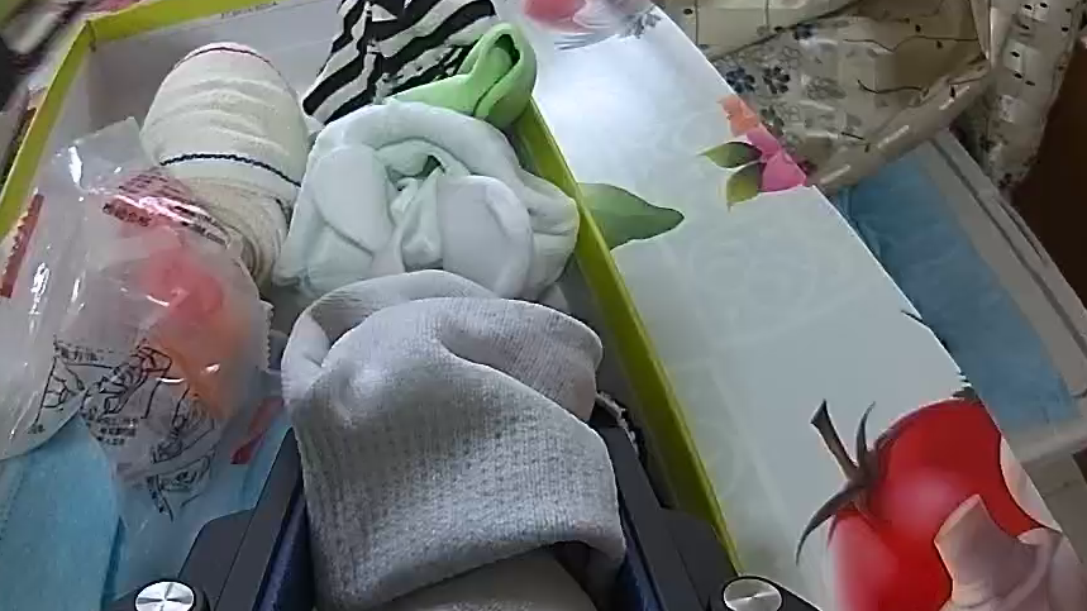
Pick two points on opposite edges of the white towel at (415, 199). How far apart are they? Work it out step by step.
Physical size ≈ 5.9 cm
Edges: (298, 198), (572, 201)
Size in pixels = √((572 - 298)² + (201 - 198)²) = 274 px
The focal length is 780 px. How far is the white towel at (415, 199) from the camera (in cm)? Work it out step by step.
Depth = focal length × physical size / size in pixels = 780 × 5.9 / 274 = 16.8 cm
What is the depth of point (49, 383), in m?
0.13
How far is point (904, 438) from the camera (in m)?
0.15
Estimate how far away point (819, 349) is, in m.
0.17
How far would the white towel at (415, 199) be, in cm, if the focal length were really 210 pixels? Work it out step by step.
Depth = focal length × physical size / size in pixels = 210 × 5.9 / 274 = 4.5 cm
